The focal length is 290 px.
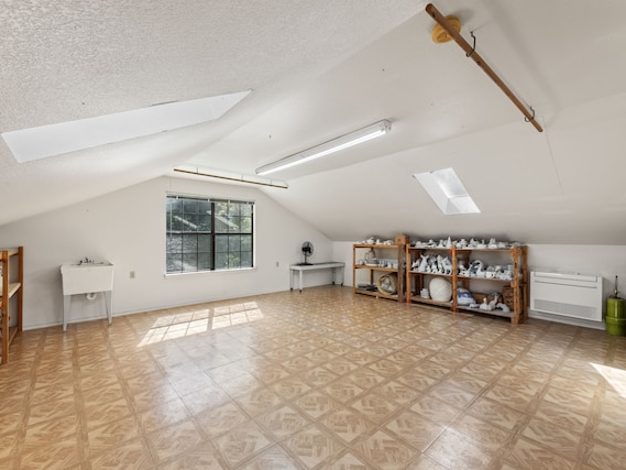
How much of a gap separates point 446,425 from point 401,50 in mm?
2566

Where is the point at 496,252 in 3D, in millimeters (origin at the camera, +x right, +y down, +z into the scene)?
(3246, 313, 5226)

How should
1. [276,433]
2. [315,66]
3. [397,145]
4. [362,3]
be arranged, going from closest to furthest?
[362,3] < [315,66] < [276,433] < [397,145]

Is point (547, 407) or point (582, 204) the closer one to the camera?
point (547, 407)

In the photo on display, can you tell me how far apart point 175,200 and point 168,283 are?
1.52 m

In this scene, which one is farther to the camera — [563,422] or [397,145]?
[397,145]

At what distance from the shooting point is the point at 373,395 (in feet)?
8.03

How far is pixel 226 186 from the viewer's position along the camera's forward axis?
5.96 meters

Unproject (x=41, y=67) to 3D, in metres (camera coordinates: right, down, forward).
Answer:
(-0.64, -0.39, 0.68)

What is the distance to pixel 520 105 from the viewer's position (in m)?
2.38

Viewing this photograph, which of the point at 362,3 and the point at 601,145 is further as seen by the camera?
the point at 601,145

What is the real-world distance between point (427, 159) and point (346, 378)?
2873 millimetres

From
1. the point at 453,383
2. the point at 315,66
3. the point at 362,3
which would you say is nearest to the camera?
the point at 362,3

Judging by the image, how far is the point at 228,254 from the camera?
6.14 m

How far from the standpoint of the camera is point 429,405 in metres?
2.31

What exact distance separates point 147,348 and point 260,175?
10.9ft

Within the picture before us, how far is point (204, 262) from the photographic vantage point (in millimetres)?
5778

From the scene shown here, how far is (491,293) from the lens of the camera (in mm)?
5268

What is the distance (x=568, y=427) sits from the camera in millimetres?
2084

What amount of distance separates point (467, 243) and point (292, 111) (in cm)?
416

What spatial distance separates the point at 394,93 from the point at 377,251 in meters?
5.06

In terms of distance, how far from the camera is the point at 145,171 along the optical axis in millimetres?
3530

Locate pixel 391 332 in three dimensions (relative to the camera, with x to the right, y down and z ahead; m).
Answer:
(1.07, 1.34, 4.02)
